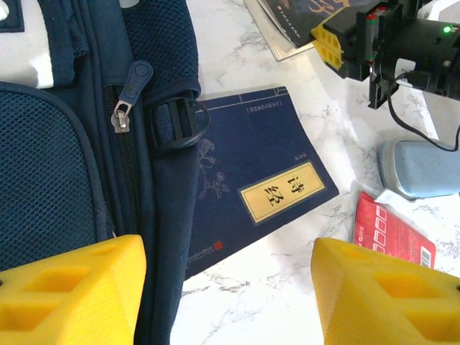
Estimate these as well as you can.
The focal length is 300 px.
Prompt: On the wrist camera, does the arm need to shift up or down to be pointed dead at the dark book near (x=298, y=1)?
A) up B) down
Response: A) up

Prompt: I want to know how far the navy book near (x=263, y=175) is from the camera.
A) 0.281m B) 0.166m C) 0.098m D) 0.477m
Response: A) 0.281m

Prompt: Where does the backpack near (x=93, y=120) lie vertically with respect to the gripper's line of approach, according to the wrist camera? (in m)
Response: 0.007m up

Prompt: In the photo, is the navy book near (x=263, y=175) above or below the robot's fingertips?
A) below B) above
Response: B) above

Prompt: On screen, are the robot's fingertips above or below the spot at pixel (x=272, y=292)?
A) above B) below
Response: A) above

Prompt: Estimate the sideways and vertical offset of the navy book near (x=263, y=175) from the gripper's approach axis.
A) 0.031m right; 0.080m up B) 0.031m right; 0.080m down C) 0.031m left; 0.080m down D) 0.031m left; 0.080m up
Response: B) 0.031m right; 0.080m down

